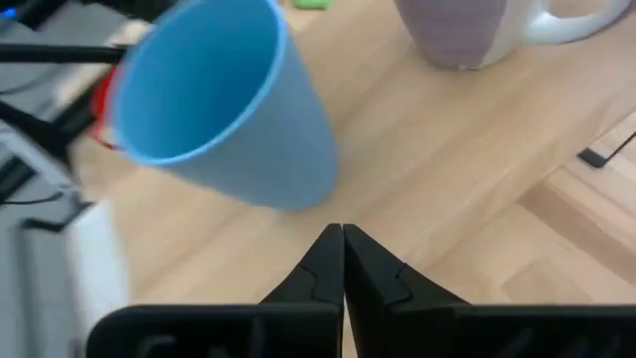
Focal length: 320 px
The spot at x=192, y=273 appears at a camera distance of 209 mm.
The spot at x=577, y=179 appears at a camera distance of 279 mm.
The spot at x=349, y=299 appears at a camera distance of 90 mm.
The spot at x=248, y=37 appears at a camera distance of 133 mm.
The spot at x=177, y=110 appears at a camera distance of 135 mm.
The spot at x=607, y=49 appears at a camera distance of 167 mm.
